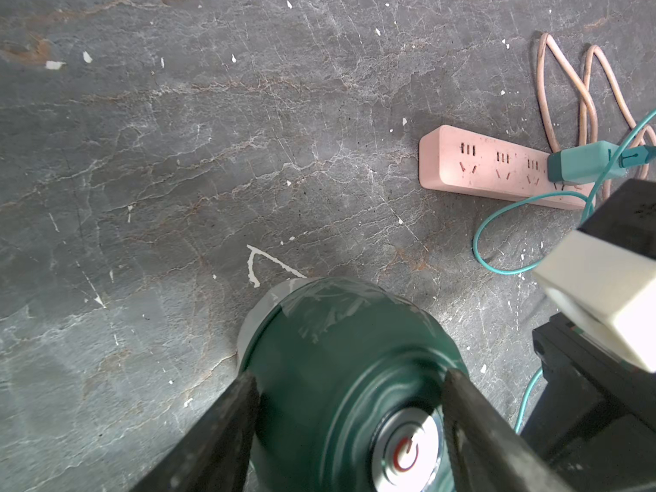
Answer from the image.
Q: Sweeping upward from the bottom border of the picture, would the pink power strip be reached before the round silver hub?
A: no
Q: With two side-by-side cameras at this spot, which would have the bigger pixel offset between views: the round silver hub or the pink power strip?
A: the round silver hub
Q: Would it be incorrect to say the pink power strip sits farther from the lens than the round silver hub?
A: no
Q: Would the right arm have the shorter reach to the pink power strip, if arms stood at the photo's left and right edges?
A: yes
